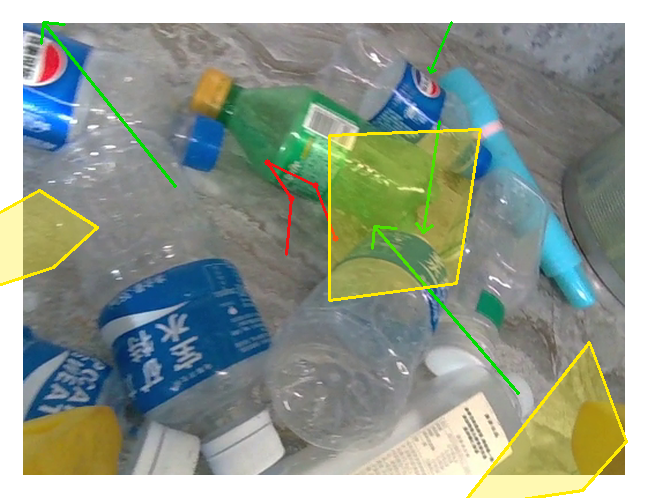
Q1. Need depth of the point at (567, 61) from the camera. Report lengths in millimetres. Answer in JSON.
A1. {"result_mm": 612}

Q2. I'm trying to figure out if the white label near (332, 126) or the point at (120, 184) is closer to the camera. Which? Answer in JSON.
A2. {"result": "point at (120, 184)"}

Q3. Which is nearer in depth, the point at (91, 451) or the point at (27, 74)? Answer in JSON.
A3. {"result": "point at (91, 451)"}

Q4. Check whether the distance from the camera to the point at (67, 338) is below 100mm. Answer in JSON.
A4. {"result": false}

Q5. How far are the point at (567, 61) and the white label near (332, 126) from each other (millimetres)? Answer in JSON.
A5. {"result_mm": 514}

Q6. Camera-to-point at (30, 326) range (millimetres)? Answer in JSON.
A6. {"result_mm": 207}

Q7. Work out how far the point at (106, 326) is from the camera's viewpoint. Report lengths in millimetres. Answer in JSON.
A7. {"result_mm": 184}

